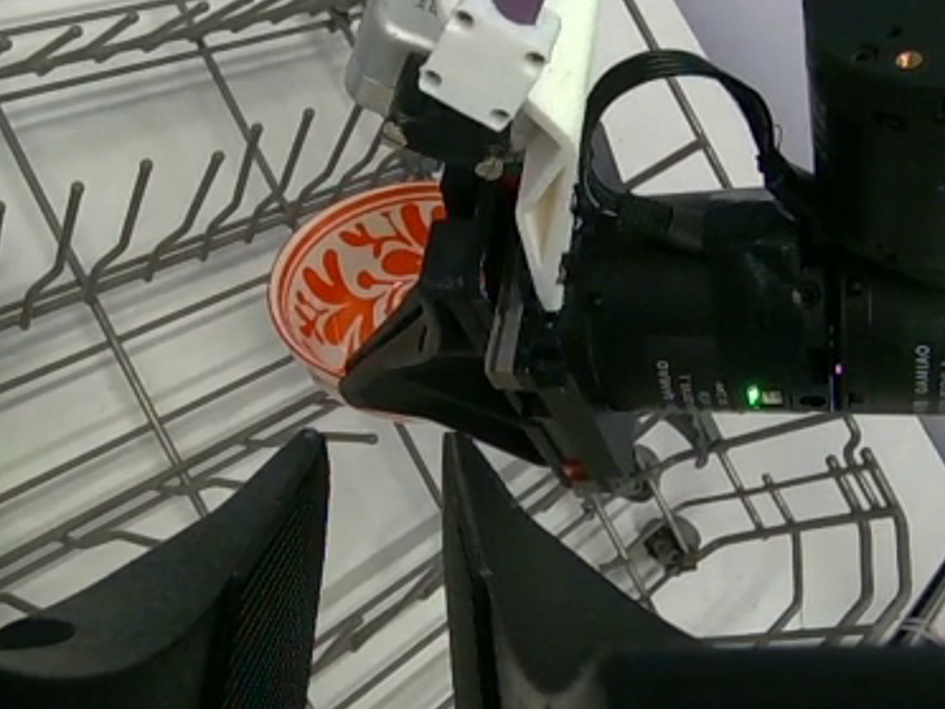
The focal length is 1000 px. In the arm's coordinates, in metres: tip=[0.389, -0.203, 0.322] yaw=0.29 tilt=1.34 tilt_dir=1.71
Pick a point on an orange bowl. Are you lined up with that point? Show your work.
Orange bowl: at (349, 280)
Going straight down, the gripper lands at: (6, 641)
Error right in the picture ≈ 0.083 m
Error up in the picture ≈ 0.129 m
Picture right, in the arm's axes = (cos(yaw), sin(yaw)) = (cos(0.29), sin(0.29)) = (0.958, 0.286)
Picture up, in the arm's axes = (-sin(yaw), cos(yaw)) = (-0.286, 0.958)
Move = error right · picture right + error up · picture up = 0.083 · (0.958, 0.286) + 0.129 · (-0.286, 0.958) = (0.043, 0.147) m
Goal = tip + move = (0.389, -0.203) + (0.043, 0.147) = (0.432, -0.056) m
Length of the move = √(0.043² + 0.147²) = 0.153 m
Lined up (within 0.02 m)? 0.153 ≥ 0.02, so no
